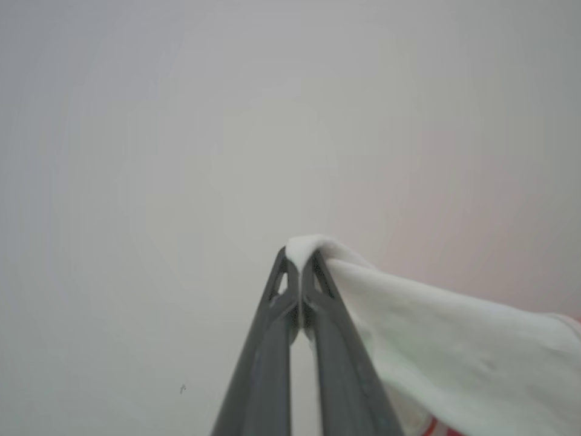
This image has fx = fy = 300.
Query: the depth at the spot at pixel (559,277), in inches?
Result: 11.6
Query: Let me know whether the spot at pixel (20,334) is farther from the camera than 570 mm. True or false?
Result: False.
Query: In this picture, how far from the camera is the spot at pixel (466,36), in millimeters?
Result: 320
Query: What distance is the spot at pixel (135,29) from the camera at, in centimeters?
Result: 30.3
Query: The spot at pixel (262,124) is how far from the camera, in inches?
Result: 11.6
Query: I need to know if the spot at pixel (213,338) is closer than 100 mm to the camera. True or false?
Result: False.
